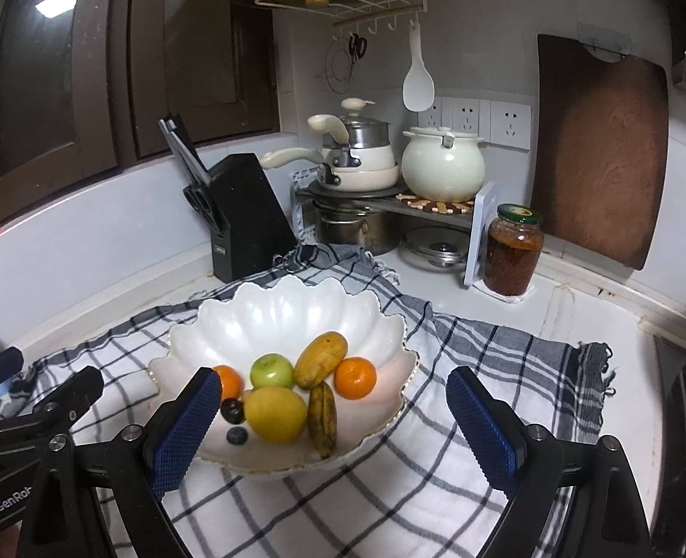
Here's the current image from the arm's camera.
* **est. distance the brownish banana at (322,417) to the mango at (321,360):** 6.1 cm.
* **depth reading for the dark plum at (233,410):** 27.2 cm.
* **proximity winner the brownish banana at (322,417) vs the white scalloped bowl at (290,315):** The brownish banana.
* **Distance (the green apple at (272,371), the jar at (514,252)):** 40.3 cm.
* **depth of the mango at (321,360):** 29.6 cm.
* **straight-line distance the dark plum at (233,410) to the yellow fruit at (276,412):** 6.1 cm.
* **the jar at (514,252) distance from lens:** 43.2 cm.
